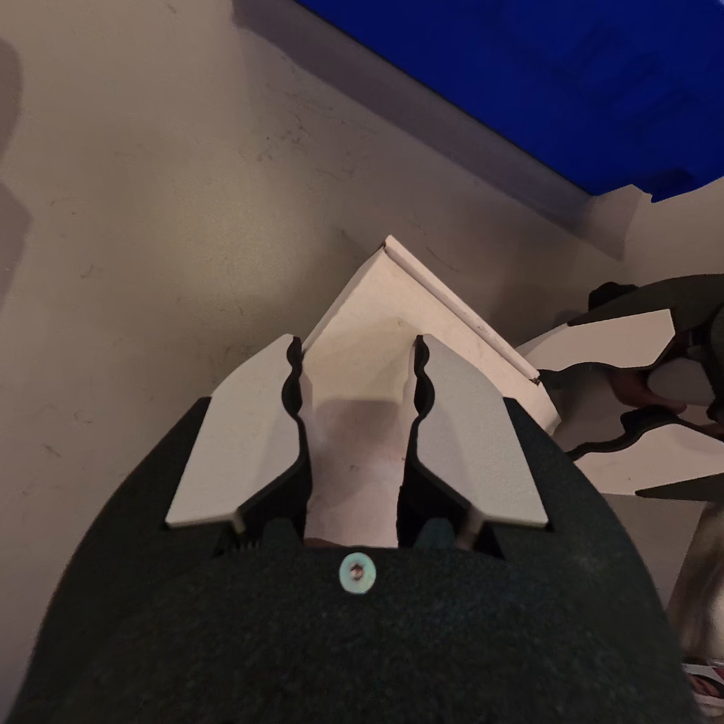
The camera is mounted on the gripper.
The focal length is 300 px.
Depth reading at the blue bin at pixel (548, 78), in mm? No need to be exact.
Answer: 150
Work out how far the spot at pixel (309, 493) is from the camera's viewpoint. (Unit: mm) No need to be exact.
Answer: 78
Which has the larger distance to the camera, the box at pixel (391, 313) or the spot at pixel (132, 298)?
Answer: spot at pixel (132, 298)
Farther one, the spot at pixel (125, 4) or the spot at pixel (178, 443)?
Answer: spot at pixel (125, 4)
How far is the box at pixel (391, 313) located from the blue bin at pixel (548, 78), in mm? No need to be exact.
Answer: 141
Which of the spot at pixel (529, 620) and the spot at pixel (588, 213) is the camera farther from?
Answer: spot at pixel (588, 213)
How long would a straight line from the spot at pixel (178, 443) to the spot at pixel (132, 298) be, in mm? No need to be exact.
Answer: 129
